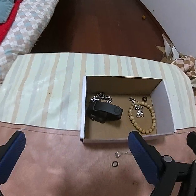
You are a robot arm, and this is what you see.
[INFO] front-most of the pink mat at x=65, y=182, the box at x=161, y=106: The pink mat
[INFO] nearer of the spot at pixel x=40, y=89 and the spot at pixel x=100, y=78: The spot at pixel x=100, y=78
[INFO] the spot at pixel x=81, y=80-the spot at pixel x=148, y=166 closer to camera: The spot at pixel x=148, y=166
